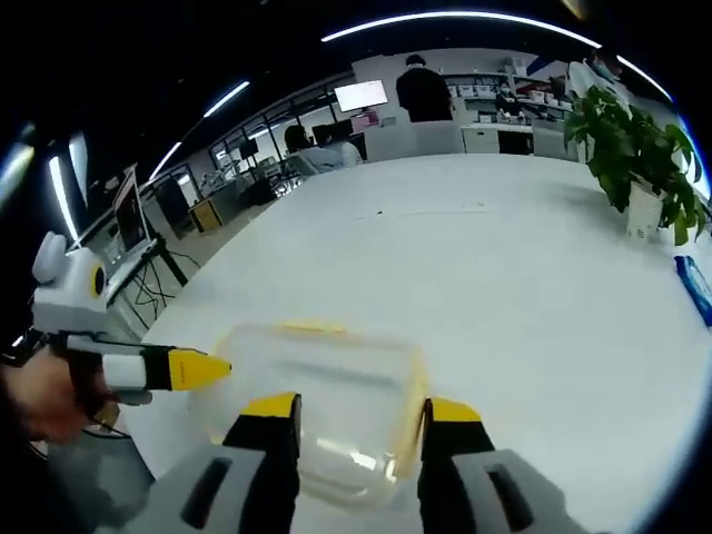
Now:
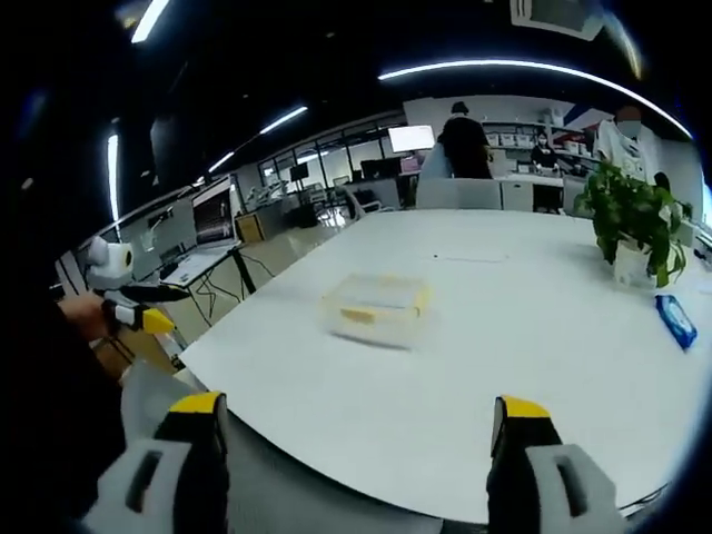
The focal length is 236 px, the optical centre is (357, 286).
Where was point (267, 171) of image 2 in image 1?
[219, 155]
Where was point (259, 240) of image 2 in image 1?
[218, 226]
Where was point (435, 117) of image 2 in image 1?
[388, 73]
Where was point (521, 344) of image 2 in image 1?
[523, 352]
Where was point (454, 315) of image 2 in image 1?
[406, 305]
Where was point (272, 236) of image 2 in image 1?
[229, 219]
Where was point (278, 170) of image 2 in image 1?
[229, 151]
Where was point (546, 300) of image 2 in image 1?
[550, 266]
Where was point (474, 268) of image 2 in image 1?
[436, 224]
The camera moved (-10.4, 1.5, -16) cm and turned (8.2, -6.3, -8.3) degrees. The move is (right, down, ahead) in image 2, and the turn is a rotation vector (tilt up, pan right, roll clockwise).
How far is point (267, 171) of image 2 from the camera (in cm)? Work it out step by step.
Match in image 1: (219, 155)
Lens distortion: too large to triangulate
Depth: about 527.3 cm
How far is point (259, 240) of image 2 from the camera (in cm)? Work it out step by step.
Match in image 1: (218, 226)
Lens distortion: too large to triangulate
Depth: about 489.8 cm
